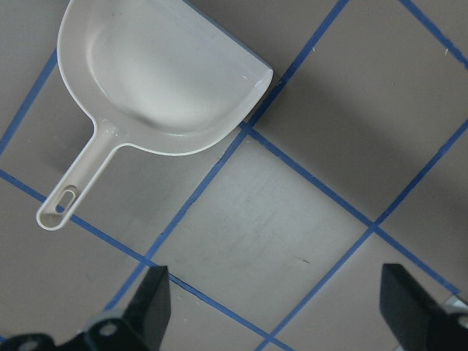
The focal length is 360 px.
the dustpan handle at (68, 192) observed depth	0.478 metres.
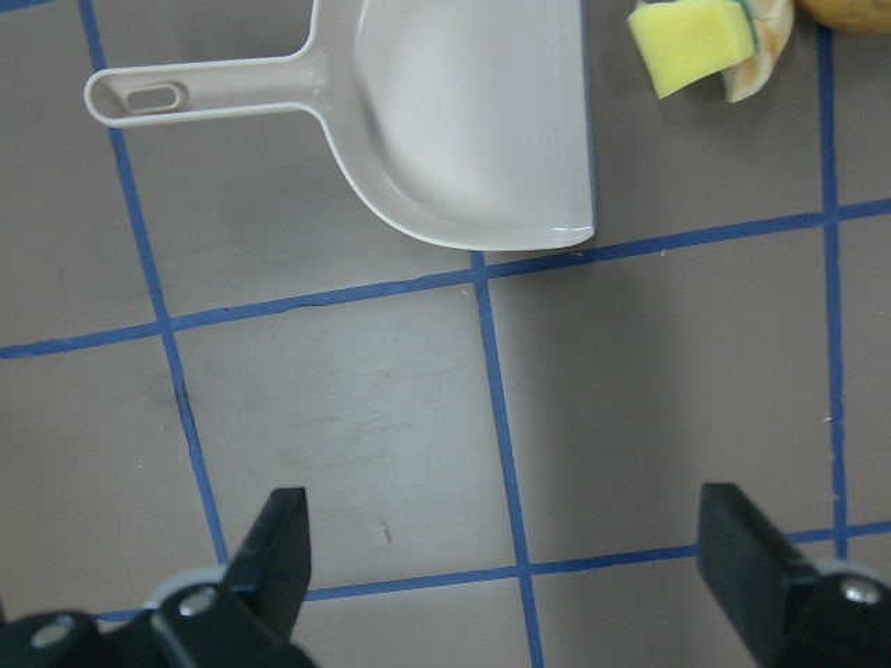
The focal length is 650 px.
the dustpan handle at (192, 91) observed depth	0.390 metres.
